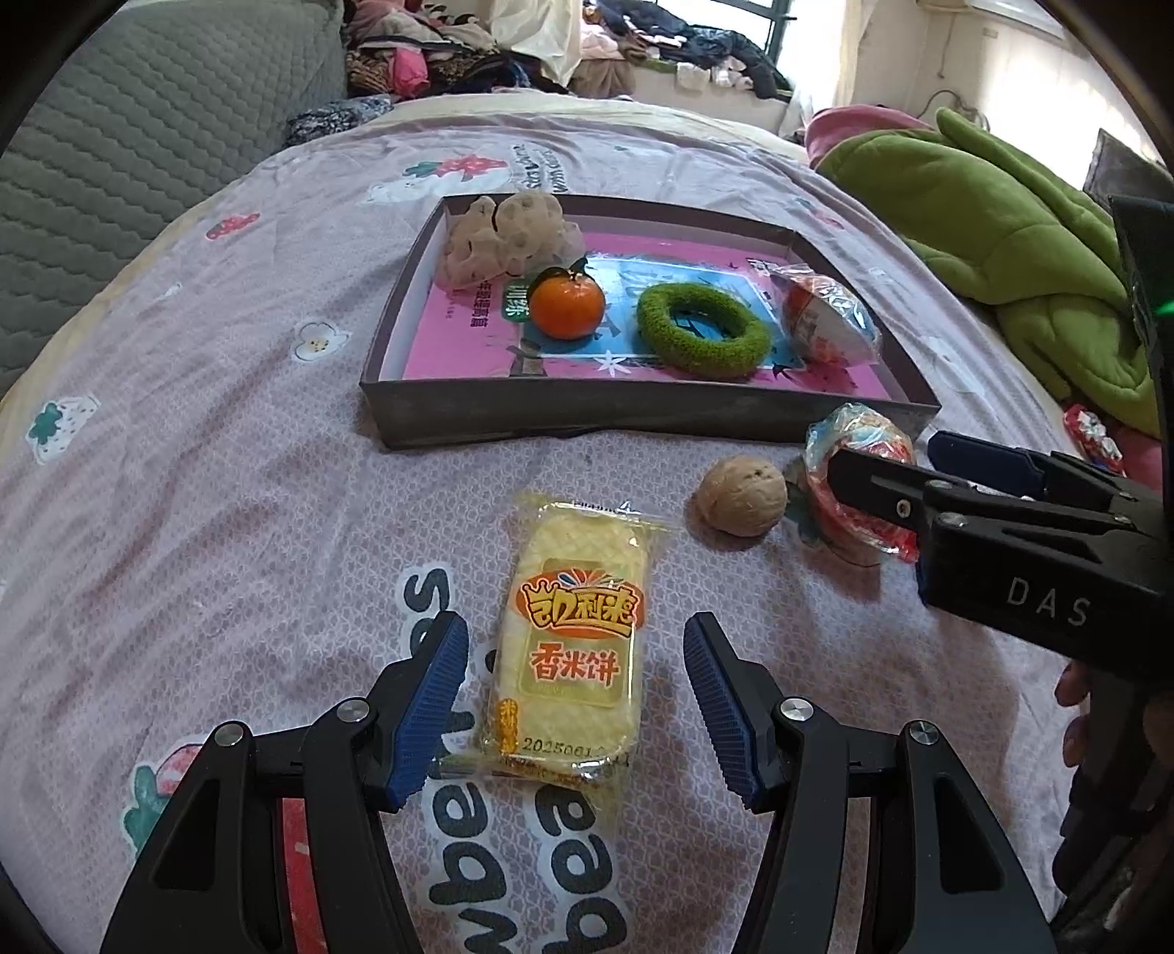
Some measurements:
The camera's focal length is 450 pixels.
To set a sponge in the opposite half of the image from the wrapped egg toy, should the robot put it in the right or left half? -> left
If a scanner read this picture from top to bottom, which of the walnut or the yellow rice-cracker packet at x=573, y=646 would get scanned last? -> the yellow rice-cracker packet
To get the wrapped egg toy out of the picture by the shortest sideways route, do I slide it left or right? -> right
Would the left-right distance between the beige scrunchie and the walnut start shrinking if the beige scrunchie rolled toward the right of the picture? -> yes
